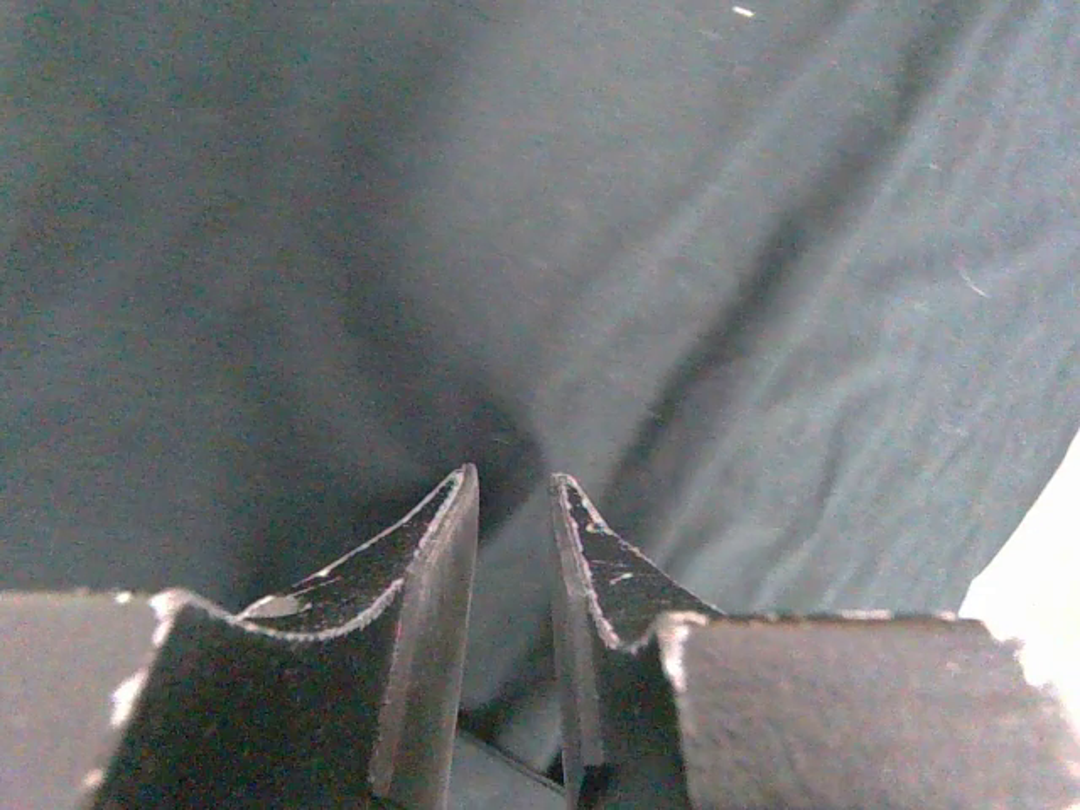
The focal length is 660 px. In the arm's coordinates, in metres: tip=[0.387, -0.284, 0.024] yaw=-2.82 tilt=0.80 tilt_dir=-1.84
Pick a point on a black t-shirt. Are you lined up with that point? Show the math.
Black t-shirt: at (675, 253)
Spot straight below the gripper: (496, 477)
Gap right in the picture ≈ 0.049 m
Gap up in the picture ≈ 0.051 m
Picture right, in the arm's axes = (cos(yaw), sin(yaw)) = (cos(-2.82), sin(-2.82)) = (-0.949, -0.316)
Picture up, in the arm's axes = (-sin(yaw), cos(yaw)) = (0.316, -0.949)
Move = gap right × picture right + gap up × picture up = 0.049 × (-0.949, -0.316) + 0.051 × (0.316, -0.949) = (-0.030, -0.064) m
New position = tip + move = (0.387, -0.284) + (-0.030, -0.064) = (0.357, -0.348) m
Length of the move = √((-0.030)² + (-0.064)²) = 0.071 m
Lined up (within 0.02 m)? 0.071 ≥ 0.02, so no
